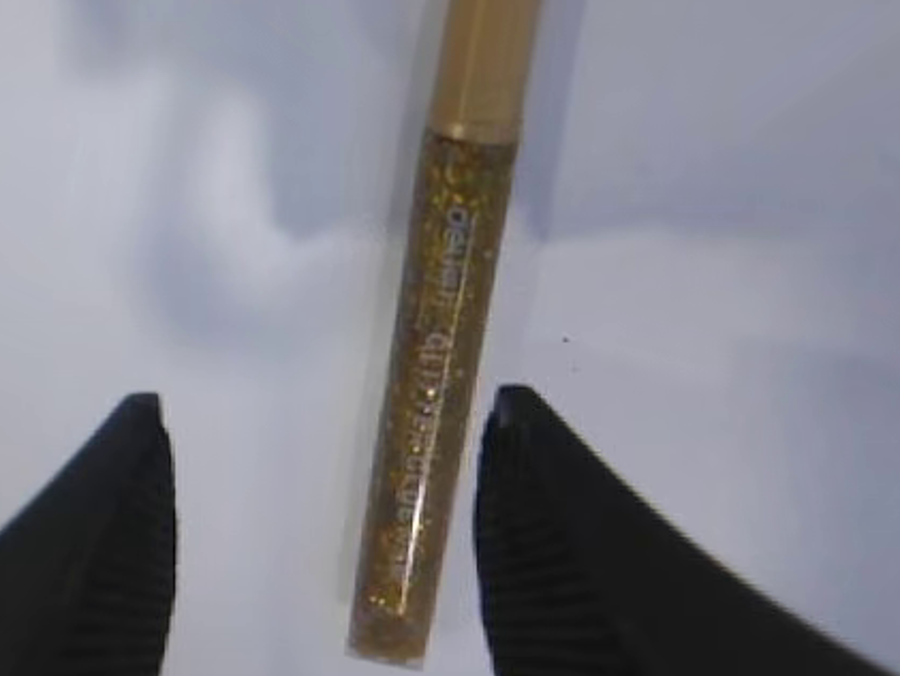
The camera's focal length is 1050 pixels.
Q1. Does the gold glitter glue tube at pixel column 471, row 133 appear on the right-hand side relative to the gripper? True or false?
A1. true

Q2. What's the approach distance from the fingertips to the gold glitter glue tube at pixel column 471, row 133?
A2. I'd say 41 mm.

